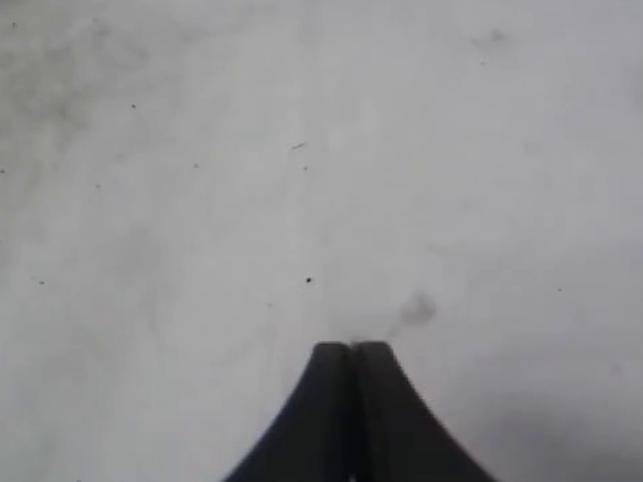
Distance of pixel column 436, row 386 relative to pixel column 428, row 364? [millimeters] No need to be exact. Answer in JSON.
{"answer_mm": 6}

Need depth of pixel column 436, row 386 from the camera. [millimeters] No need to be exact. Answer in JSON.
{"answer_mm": 173}

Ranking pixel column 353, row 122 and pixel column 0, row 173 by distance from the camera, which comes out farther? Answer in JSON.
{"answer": "pixel column 0, row 173"}

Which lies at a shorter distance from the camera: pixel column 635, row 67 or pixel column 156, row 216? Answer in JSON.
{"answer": "pixel column 635, row 67"}

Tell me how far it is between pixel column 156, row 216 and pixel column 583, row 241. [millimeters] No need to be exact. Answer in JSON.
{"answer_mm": 137}

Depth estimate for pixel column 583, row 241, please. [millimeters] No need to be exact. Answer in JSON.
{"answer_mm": 175}

